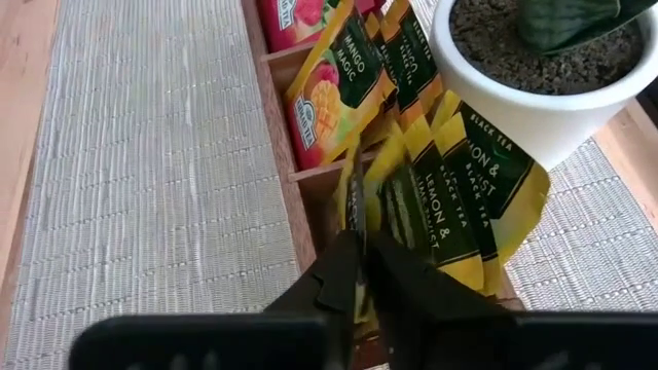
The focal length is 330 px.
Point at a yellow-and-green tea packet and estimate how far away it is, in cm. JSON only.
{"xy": [448, 135], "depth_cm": 12.5}
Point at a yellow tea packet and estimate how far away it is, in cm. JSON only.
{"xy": [341, 87], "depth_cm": 15.3}
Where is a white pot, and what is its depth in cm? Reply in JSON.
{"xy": [549, 122], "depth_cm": 13.6}
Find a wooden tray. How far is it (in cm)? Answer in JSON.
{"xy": [306, 185], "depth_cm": 15.7}
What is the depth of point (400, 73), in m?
0.154
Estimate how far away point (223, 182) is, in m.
0.210
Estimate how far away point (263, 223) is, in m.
0.196
